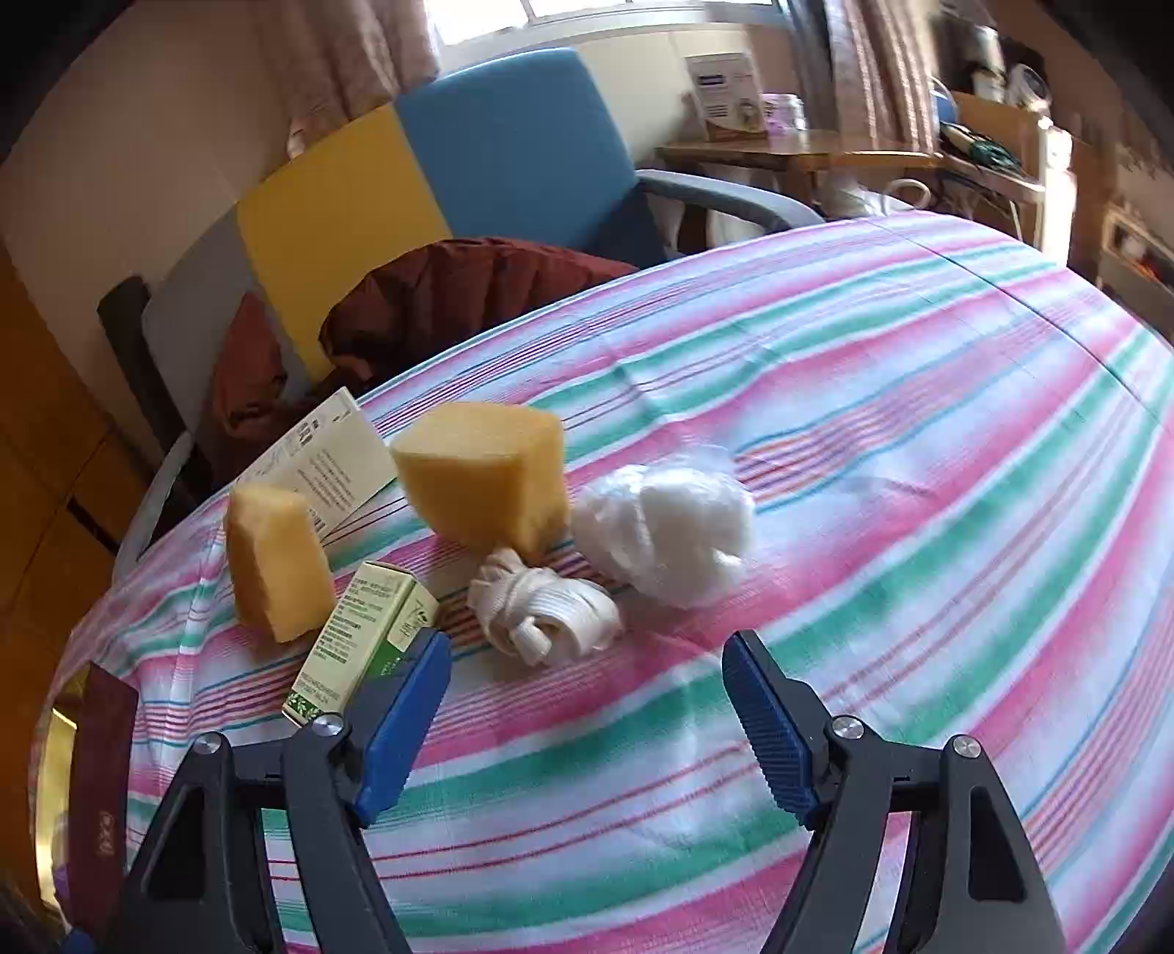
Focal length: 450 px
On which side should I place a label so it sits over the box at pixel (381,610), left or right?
left
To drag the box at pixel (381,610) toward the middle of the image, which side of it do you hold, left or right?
right
